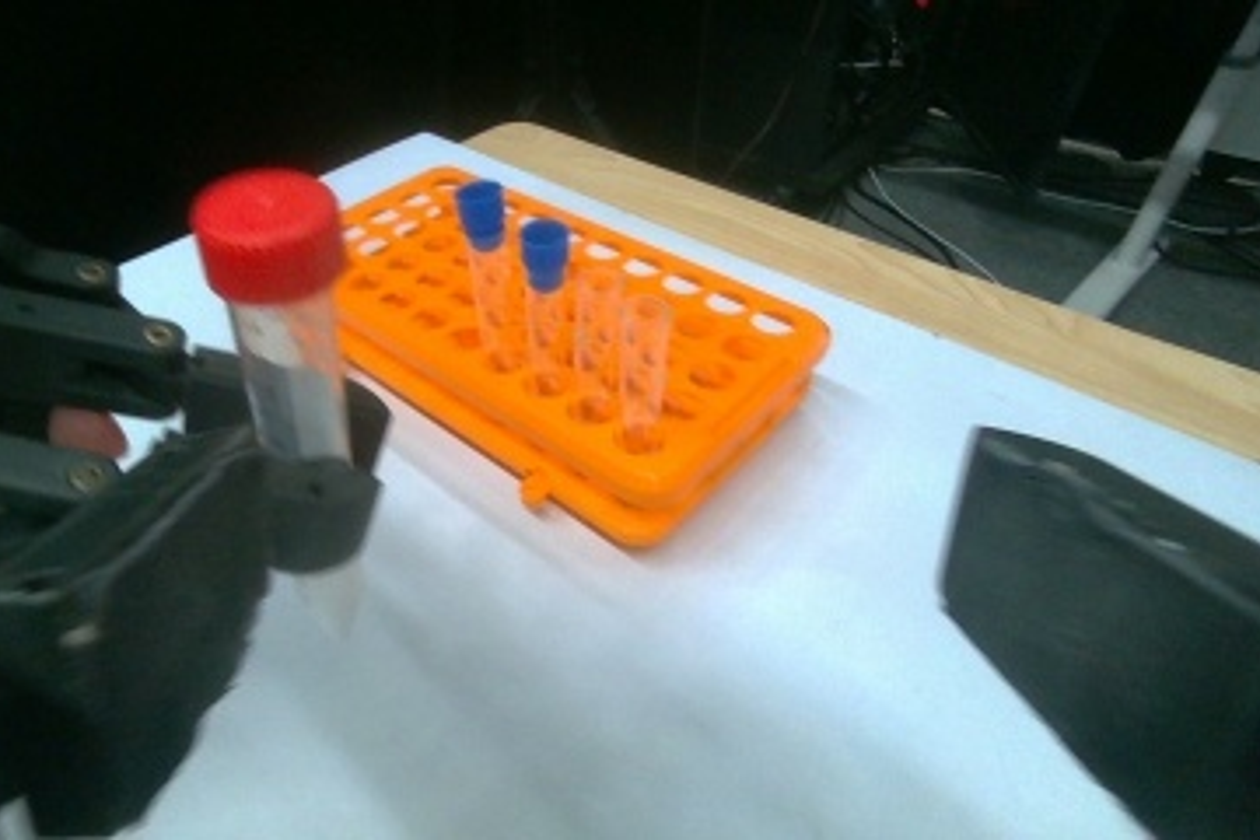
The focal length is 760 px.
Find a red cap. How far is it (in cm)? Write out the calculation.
Location: (264, 215)
Edge pixels: (200, 245), (339, 225)
Apparent size = sqrt((339 - 200)**2 + (245 - 225)**2) = 140 px
Physical size ~ 1.9 cm
Distance from the camera = focal length * physical size / apparent size = 760 * 1.9 / 140 = 10.3 cm
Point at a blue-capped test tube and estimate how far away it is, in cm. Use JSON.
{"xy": [481, 197], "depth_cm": 24.8}
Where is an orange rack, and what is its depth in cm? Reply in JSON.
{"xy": [747, 344], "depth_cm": 30.6}
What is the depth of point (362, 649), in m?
0.266
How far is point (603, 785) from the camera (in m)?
0.228
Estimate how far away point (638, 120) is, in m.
1.550
